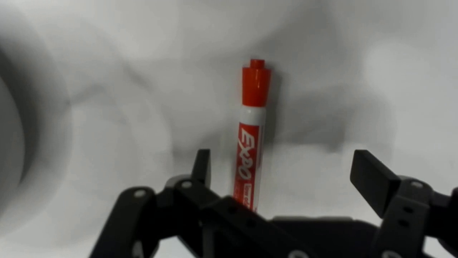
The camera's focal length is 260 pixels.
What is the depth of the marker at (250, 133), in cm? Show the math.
Physical size ≈ 1.6 cm
Edges: (238, 133), (263, 135)
Size in the image = √((263 - 238)² + (135 - 133)²) = 25 px
Depth = focal length · physical size / size in the image = 260 · 1.6 / 25 = 16.6 cm
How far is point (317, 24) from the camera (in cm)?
16.3
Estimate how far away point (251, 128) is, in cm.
16.5
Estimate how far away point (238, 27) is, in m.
0.163
